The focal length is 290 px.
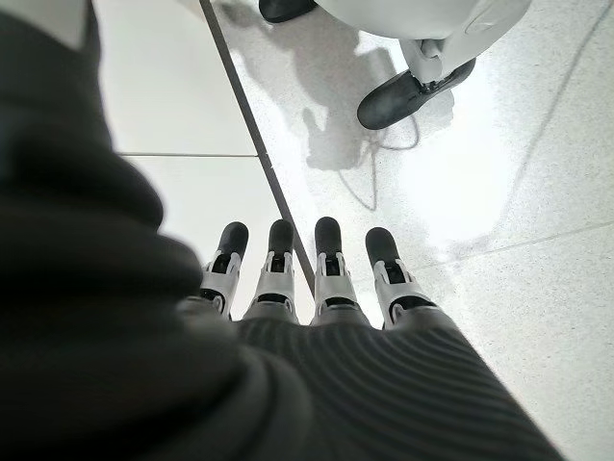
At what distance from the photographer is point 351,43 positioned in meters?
0.536

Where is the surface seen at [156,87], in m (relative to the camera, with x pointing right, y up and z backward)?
(-0.186, 0.177, -0.338)

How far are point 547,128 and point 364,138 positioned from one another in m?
0.277

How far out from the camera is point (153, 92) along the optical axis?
0.331 m

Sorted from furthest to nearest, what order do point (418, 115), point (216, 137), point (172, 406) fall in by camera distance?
1. point (418, 115)
2. point (216, 137)
3. point (172, 406)

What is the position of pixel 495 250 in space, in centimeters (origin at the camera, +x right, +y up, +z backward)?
(32.7, -3.5, -52.9)

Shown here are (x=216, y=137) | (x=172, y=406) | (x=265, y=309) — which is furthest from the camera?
(x=216, y=137)

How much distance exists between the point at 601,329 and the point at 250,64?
0.799 metres

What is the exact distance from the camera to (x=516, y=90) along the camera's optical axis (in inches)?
18.62

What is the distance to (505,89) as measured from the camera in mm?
477

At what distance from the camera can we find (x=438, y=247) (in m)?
0.558

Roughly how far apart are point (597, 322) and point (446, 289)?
0.229 meters

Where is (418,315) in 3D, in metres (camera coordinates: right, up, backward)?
(0.030, -0.023, -0.081)

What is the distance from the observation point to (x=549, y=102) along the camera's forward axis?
463 millimetres

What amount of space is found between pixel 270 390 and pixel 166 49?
1.536 ft

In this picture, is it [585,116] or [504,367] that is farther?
[504,367]

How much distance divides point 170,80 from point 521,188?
562mm

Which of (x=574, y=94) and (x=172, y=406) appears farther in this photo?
(x=574, y=94)

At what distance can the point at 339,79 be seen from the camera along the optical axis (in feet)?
1.818

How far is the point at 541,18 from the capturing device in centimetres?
44.3

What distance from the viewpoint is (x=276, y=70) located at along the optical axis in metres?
0.586

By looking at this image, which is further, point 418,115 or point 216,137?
point 418,115

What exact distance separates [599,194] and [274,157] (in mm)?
543
